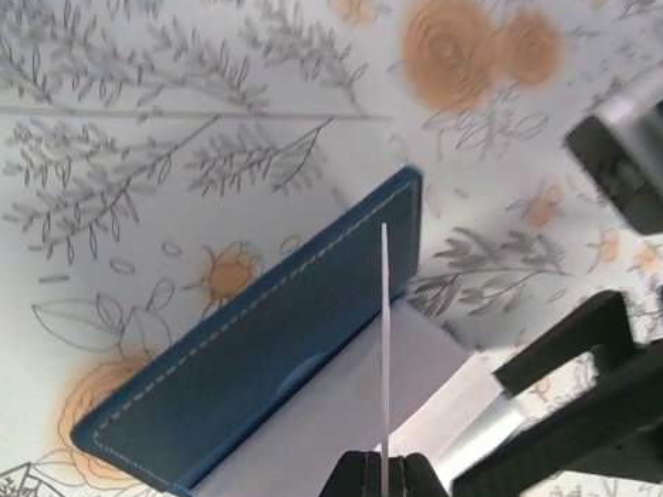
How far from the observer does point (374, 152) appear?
8.81 inches

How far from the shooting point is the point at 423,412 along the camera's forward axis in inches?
7.42

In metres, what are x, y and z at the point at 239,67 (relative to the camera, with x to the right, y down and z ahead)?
(-0.029, -0.058, 0.201)

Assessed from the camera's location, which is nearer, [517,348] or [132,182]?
[132,182]

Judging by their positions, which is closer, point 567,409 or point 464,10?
point 567,409

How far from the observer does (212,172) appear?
200mm

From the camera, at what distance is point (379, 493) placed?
7.7 centimetres

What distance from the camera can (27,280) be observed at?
0.590 ft

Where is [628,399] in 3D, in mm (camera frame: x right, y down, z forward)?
(63, 32, 124)

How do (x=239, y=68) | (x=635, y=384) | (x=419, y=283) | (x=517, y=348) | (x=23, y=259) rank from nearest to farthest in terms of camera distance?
(x=635, y=384), (x=23, y=259), (x=239, y=68), (x=419, y=283), (x=517, y=348)

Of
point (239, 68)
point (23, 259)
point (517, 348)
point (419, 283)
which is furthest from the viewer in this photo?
point (517, 348)

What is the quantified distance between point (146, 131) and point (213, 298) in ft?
0.184

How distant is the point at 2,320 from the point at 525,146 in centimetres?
20.0

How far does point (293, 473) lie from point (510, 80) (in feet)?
0.567

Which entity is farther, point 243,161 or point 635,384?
point 243,161

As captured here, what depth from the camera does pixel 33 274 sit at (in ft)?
0.592

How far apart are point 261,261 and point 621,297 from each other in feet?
0.403

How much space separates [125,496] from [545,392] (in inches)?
6.96

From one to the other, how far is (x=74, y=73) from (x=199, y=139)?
1.54 inches

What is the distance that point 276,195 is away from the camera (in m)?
0.209

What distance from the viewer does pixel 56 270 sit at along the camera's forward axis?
0.599 ft

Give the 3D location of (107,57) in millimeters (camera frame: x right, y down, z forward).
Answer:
(-65, -56, 185)

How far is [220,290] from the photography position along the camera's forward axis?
0.203 m
